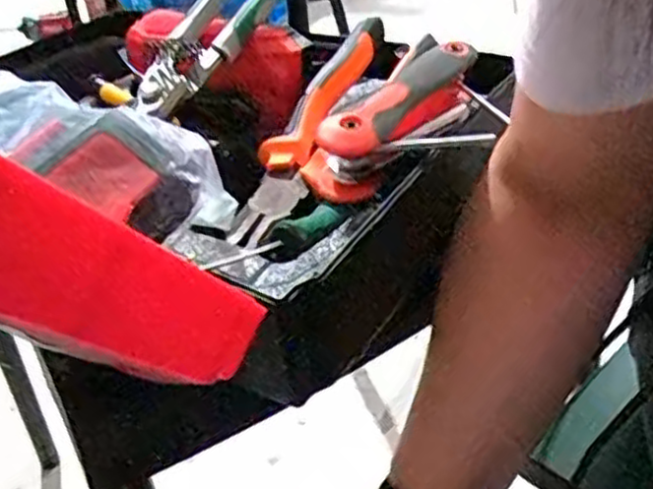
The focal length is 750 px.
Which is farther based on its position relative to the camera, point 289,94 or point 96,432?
point 289,94

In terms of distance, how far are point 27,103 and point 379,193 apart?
0.532 feet

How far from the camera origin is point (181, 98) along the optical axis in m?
0.402

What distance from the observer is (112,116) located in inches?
11.83

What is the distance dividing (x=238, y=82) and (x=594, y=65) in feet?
0.826

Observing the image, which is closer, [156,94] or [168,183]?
[168,183]

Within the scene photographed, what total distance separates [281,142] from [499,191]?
0.392 ft

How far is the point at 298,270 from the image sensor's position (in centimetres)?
32.7

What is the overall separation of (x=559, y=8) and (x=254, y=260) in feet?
0.574

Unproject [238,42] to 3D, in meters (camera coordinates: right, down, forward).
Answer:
(-0.049, -0.114, 0.424)

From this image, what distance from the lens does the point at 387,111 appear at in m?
0.365

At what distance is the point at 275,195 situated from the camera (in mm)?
391

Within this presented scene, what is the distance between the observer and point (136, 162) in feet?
0.956

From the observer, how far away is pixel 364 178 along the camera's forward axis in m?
0.373

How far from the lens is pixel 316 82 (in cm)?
43.6

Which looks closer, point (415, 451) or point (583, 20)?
point (583, 20)

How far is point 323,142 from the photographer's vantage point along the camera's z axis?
0.353m

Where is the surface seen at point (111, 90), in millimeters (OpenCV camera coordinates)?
(-142, -102, 501)

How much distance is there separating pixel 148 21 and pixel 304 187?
0.584 feet

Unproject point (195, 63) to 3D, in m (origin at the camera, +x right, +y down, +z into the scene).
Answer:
(-0.072, -0.100, 0.416)

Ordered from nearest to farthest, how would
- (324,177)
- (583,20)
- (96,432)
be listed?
(583,20), (96,432), (324,177)

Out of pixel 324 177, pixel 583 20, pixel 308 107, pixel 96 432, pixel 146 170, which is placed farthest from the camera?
pixel 308 107
